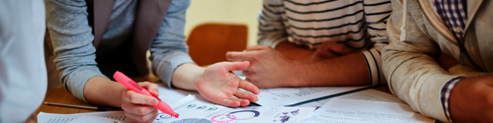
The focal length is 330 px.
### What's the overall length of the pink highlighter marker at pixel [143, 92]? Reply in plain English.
I'd say 12.3 cm.

